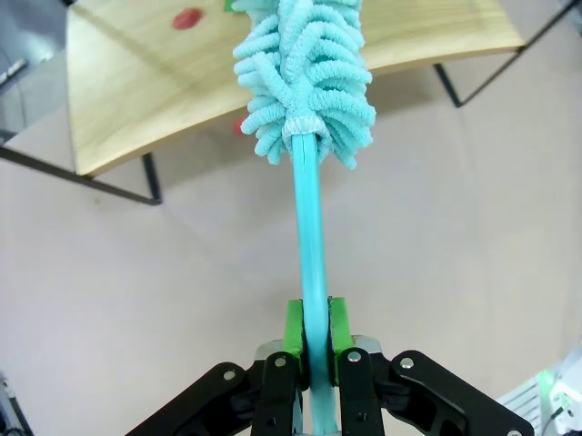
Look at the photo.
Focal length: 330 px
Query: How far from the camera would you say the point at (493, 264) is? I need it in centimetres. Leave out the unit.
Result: 36.4
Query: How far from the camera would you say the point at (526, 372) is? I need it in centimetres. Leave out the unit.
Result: 35.3
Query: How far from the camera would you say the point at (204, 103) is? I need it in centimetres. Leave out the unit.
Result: 21.4
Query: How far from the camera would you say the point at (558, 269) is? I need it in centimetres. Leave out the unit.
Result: 36.3
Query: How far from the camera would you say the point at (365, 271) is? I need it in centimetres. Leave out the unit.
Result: 36.5
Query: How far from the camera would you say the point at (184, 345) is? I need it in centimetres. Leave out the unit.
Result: 36.1
